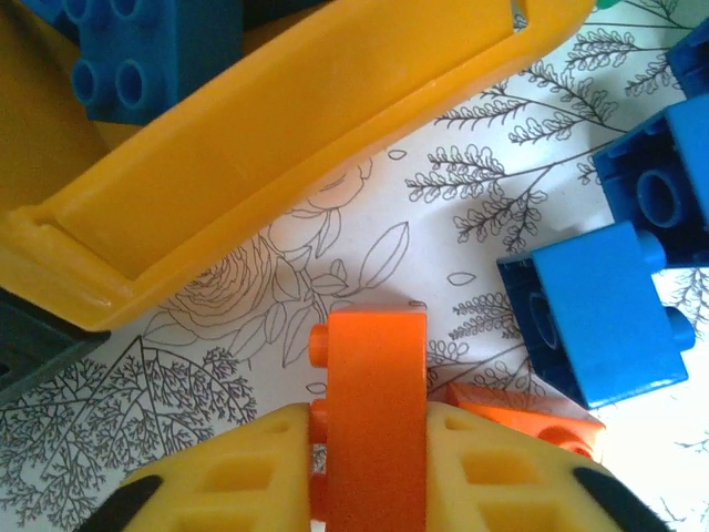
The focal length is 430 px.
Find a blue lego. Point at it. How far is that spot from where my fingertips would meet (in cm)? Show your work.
Where the fingertips would meet: at (366, 424), depth ≈ 9.4 cm
Blue lego: at (604, 343), depth ≈ 7.9 cm
Forward = object depth − fingertip depth = 7.9 − 9.4 = -1.5 cm
Right of the fingertips ≈ 4.3 cm
Down from the fingertips ≈ -2.0 cm
Distance = √(forward² + right² + down²) = √((-1.5)² + 4.3² + (-2.0)²) = 5.0 cm
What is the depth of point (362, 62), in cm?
7.6
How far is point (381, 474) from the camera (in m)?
0.080
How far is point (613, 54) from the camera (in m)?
0.111
